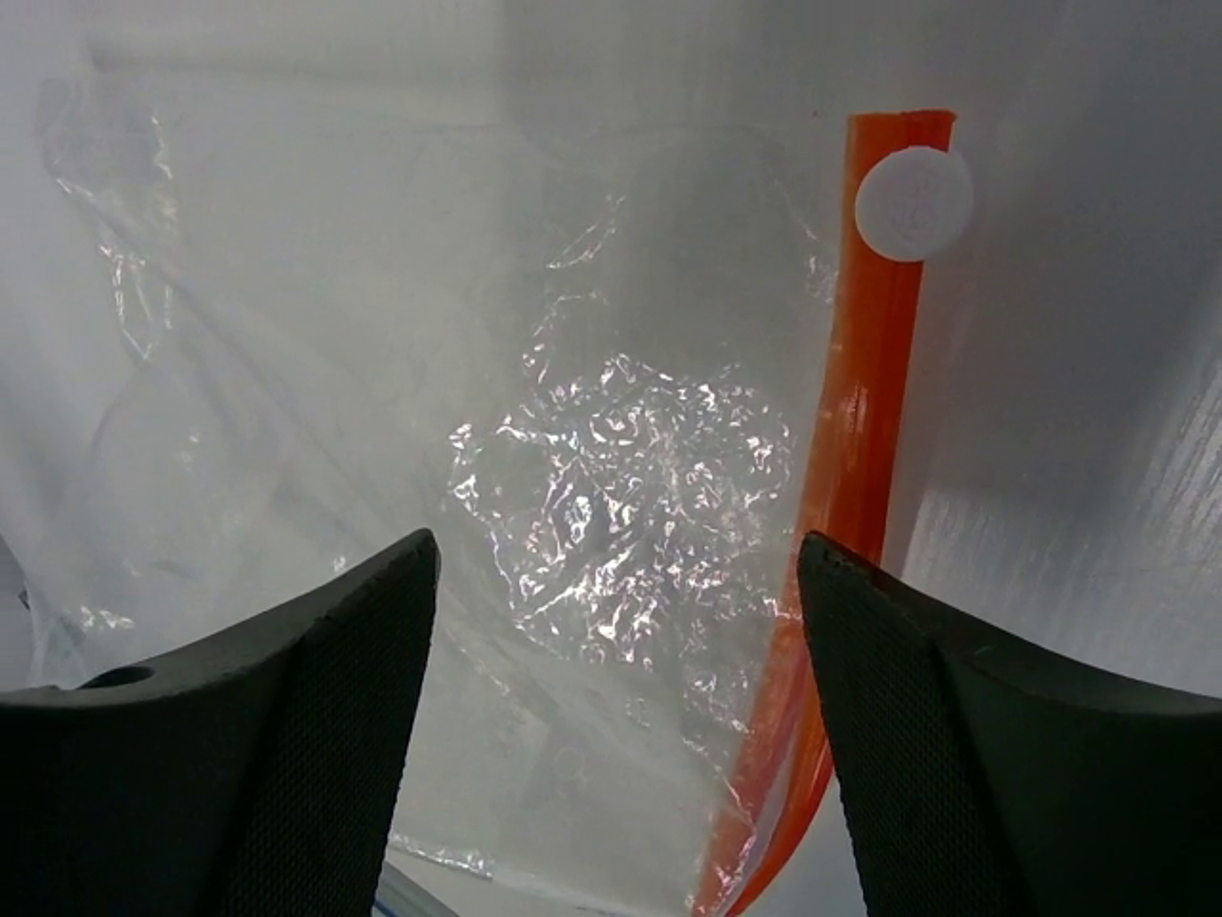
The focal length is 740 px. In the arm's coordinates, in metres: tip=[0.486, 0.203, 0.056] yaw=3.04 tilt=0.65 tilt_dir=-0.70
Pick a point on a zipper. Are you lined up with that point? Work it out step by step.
Zipper: pixel (869, 421)
Going straight down, the gripper lands at: (693, 433)
Error right in the picture: about 0.043 m
Error up in the picture: about 0.022 m
Picture right, in the arm's axes = (cos(yaw), sin(yaw)) = (cos(3.04), sin(3.04)) = (-0.995, 0.101)
Picture up, in the arm's axes = (-sin(yaw), cos(yaw)) = (-0.101, -0.995)
Move = error right * picture right + error up * picture up = 0.043 * (-0.995, 0.101) + 0.022 * (-0.101, -0.995) = (-0.045, -0.018) m
New position = tip + move = (0.486, 0.203) + (-0.045, -0.018) = (0.441, 0.185) m
Distance to move = sqrt((-0.045)^2 + (-0.018)^2) = 0.048 m
Lined up (within 0.02 m)? 0.048 >= 0.02, so no
